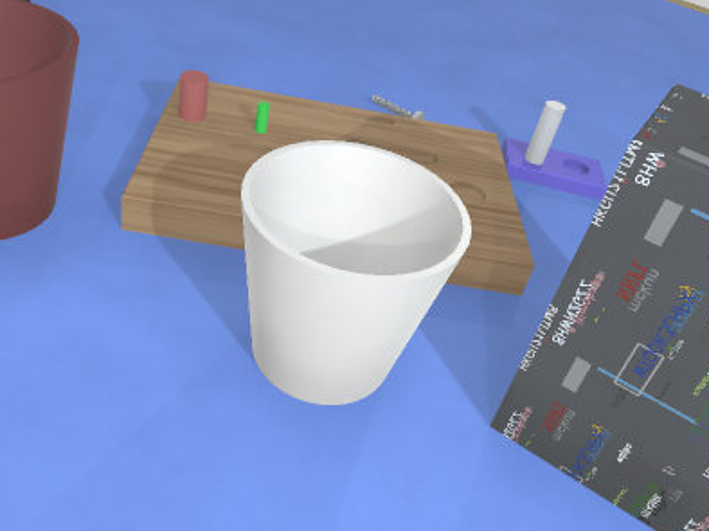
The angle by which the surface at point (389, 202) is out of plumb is 10 deg.
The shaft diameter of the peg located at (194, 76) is 0.6 inches.
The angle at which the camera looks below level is 39 deg.
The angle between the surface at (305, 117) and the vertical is 90 deg.
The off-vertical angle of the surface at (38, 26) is 9 deg.
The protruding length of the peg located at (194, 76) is 0.9 inches.
